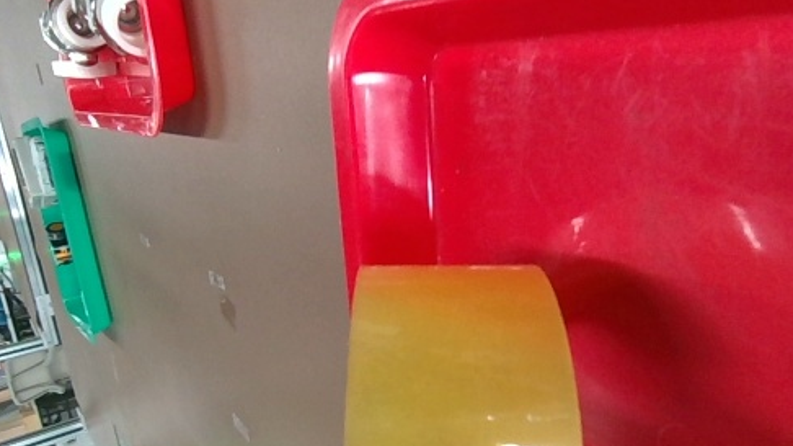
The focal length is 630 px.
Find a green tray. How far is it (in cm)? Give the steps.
Location: (74, 250)
Edges: (43, 125), (94, 338)
Apparent size = √((94 − 43)² + (338 − 125)²) = 219 px
Real size ≈ 30.8 cm
Depth = focal length × real size / apparent size = 630 × 30.8 / 219 = 88.6 cm
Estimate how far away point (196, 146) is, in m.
0.452
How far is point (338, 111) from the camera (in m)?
0.227
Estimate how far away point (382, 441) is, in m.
0.130
